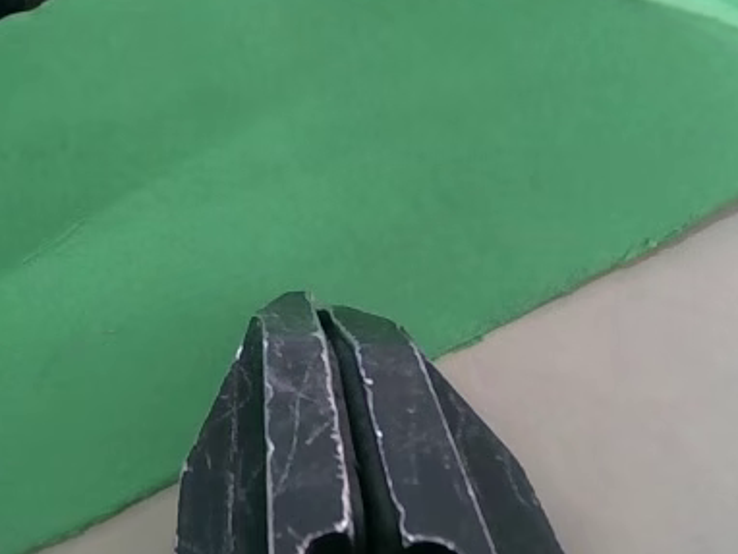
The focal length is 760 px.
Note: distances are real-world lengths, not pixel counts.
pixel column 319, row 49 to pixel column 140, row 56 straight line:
3.0cm
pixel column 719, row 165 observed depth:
12.0cm
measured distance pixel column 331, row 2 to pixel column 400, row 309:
5.2cm
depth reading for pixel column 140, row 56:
11.9cm
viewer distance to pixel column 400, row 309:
10.8cm
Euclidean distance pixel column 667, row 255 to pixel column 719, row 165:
1.7cm
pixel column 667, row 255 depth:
11.7cm
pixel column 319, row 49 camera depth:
12.2cm
